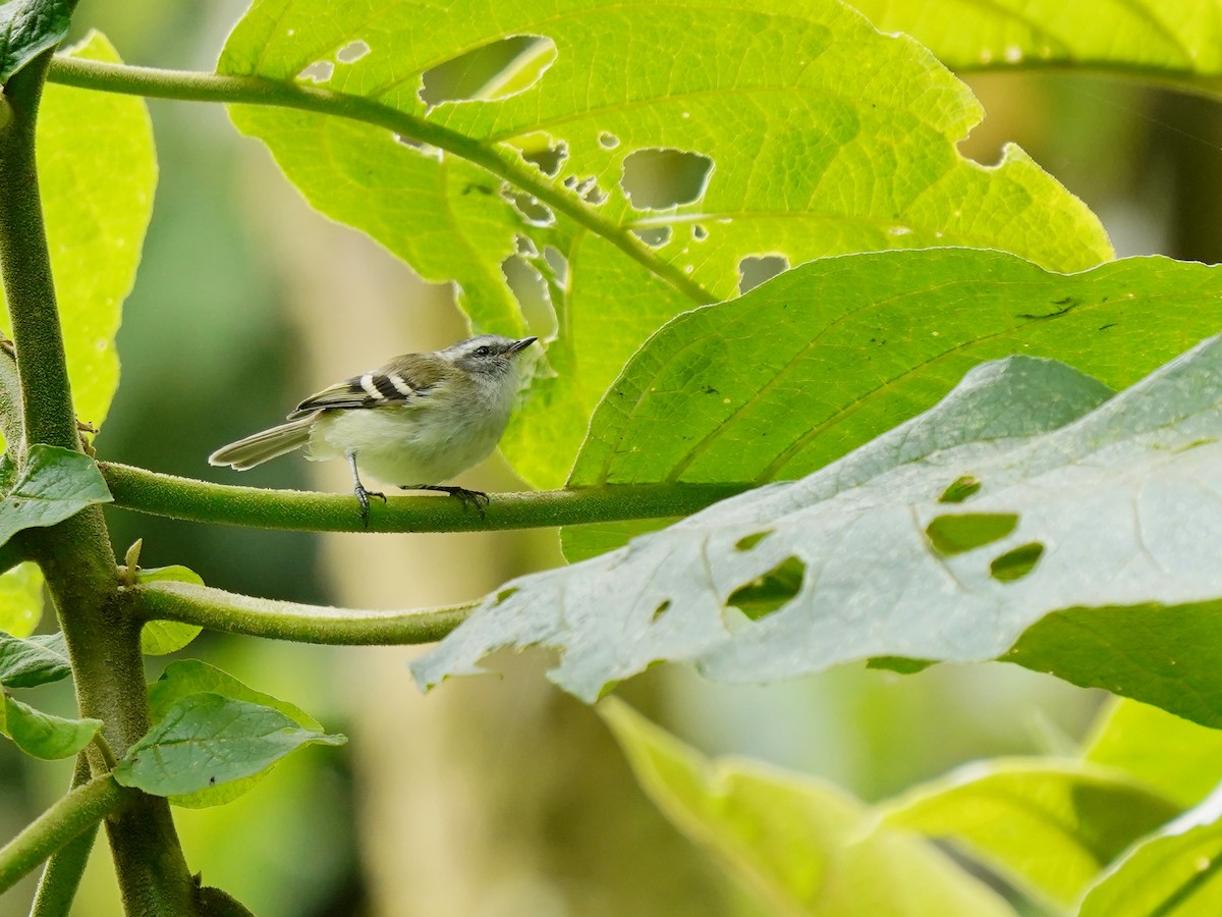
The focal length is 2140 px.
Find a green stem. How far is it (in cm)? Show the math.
Position in the image: (373, 116)
Endpoints: (60, 57), (715, 298)
Size in pixels = sqrt((715 - 60)^2 + (298 - 57)^2) = 698 px
Real size ≈ 24.2 cm
Distance = focal length * real size / size in pixels = 2140 * 24.2 / 698 = 74.2 cm
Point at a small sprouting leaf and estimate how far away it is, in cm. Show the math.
Position in the image: (212, 746)
Endpoints: (116, 768), (346, 739)
Size in pixels = sqrt((346 - 116)^2 + (768 - 739)^2) = 232 px
Real size ≈ 6.4 cm
Distance = focal length * real size / size in pixels = 2140 * 6.4 / 232 = 59.0 cm
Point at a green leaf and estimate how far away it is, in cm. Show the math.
Position in the image: (93, 219)
Endpoints: (93, 32), (93, 421)
Size in pixels = 421 - 32 = 389 px
Real size ≈ 14.9 cm
Distance = focal length * real size / size in pixels = 2140 * 14.9 / 389 = 82.0 cm
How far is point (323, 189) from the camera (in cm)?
81.0
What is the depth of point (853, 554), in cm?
55.2
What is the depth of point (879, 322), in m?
0.69
